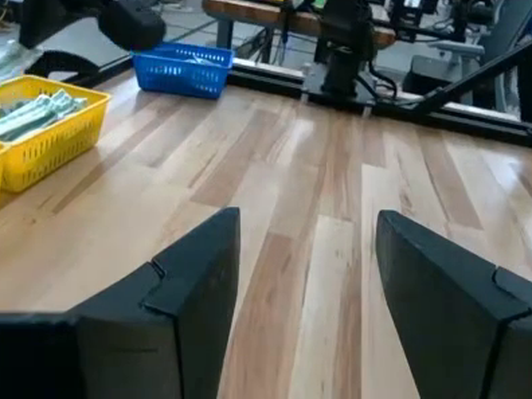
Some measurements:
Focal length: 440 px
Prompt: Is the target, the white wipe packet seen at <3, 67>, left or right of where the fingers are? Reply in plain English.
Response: Easy: left.

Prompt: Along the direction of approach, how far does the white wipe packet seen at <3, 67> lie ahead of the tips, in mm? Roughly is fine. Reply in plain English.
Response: Approximately 332 mm.

